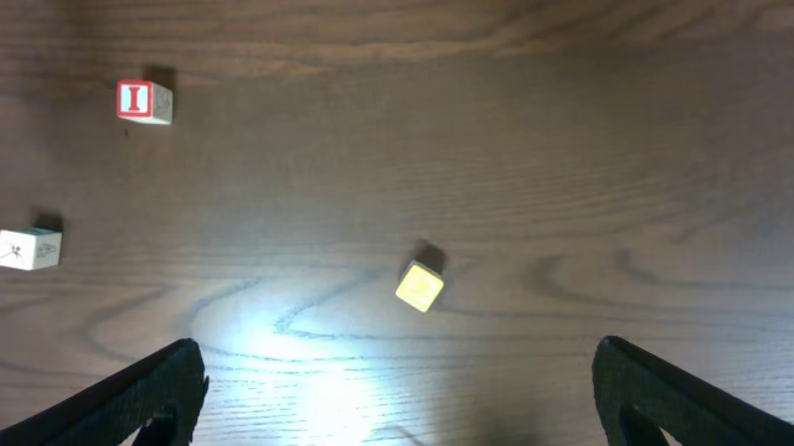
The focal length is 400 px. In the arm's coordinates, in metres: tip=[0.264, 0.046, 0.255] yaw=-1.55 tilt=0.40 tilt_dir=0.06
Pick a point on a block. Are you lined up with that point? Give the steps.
Block: pixel (144, 99)
Spot straight below the gripper: (399, 251)
Error right in the image ≈ -0.210 m
Error up in the image ≈ 0.127 m
Image right, in the arm's axes = (cos(yaw), sin(yaw)) = (cos(-1.55), sin(-1.55)) = (0.021, -1.000)
Image up, in the arm's axes = (-sin(yaw), cos(yaw)) = (1.000, 0.021)
Move = error right × image right + error up × image up = -0.210 × (0.021, -1.000) + 0.127 × (1.000, 0.021) = (0.123, 0.213) m
Goal = tip + move = (0.264, 0.046) + (0.123, 0.213) = (0.387, 0.259) m
Length of the move = √(0.123² + 0.213²) = 0.246 m
Lined up (within 0.02 m)? 0.246 ≥ 0.02, so no
